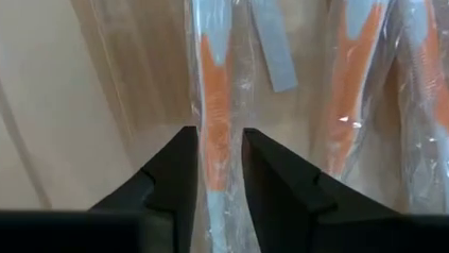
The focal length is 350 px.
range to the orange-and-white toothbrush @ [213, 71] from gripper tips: 1 inch
